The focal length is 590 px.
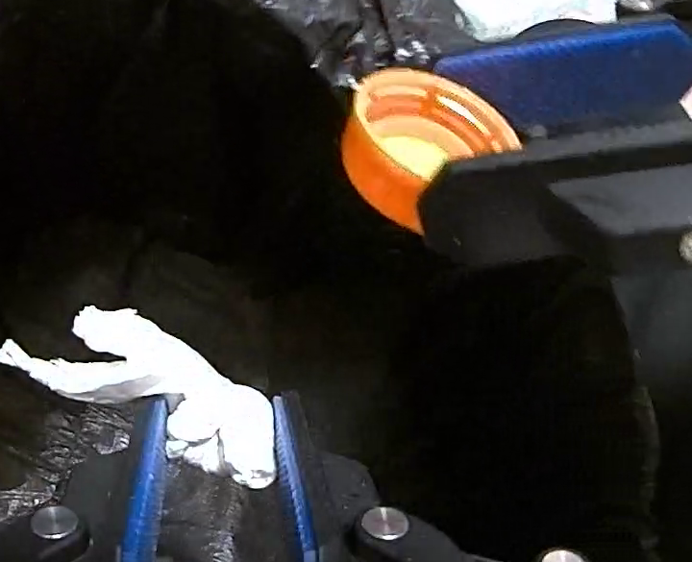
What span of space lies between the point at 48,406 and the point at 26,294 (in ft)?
0.16

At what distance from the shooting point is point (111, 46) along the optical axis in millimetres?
116

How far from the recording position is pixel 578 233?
0.242 ft

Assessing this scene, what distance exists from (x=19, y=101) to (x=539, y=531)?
0.614 feet

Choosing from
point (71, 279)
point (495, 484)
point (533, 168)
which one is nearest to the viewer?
point (533, 168)

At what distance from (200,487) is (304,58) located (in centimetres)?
18.6

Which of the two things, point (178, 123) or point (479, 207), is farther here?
point (178, 123)

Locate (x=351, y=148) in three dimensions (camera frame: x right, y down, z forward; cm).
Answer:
(0.1, -2.1, 9.3)

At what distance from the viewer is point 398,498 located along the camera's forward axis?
220 millimetres

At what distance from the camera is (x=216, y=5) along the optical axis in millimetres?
107

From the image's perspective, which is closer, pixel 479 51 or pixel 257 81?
pixel 479 51

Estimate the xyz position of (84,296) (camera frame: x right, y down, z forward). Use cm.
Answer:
(-10.8, 0.7, 22.7)

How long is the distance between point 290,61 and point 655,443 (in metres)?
0.14

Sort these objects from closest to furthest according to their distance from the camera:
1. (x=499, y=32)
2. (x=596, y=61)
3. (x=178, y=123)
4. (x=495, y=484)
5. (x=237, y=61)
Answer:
(x=596, y=61), (x=237, y=61), (x=178, y=123), (x=495, y=484), (x=499, y=32)

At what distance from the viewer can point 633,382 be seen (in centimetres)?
15.3

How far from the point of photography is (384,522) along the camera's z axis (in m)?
0.08

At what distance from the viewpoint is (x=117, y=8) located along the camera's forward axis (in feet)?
0.35

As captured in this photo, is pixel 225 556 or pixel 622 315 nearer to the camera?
pixel 622 315

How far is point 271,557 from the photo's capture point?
23.2cm

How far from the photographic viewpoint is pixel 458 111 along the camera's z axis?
104mm

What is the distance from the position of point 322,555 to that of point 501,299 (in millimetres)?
118

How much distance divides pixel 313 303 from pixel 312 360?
0.03 metres

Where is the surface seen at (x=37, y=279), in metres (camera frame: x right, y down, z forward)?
(-0.124, 0.000, 0.215)
